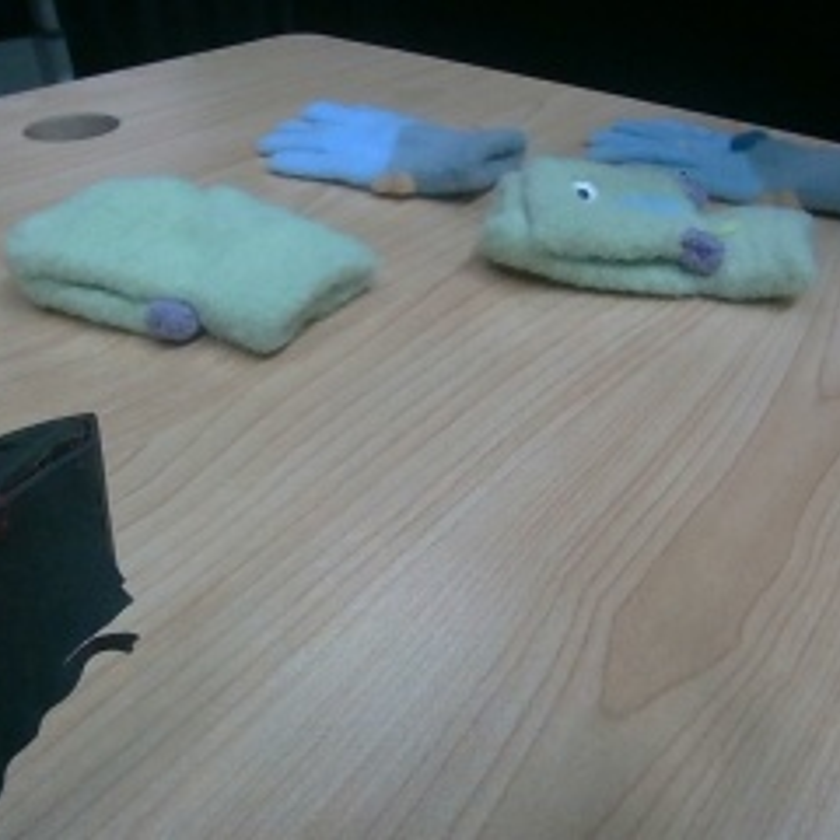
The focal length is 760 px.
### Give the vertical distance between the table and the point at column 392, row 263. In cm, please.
Its height is 0 cm.

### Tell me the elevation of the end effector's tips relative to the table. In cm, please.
The drop is 5 cm.

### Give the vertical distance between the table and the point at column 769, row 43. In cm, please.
Its height is 3 cm.

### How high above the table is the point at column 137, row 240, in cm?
It's 2 cm up.

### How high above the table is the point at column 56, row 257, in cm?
Its height is 2 cm.

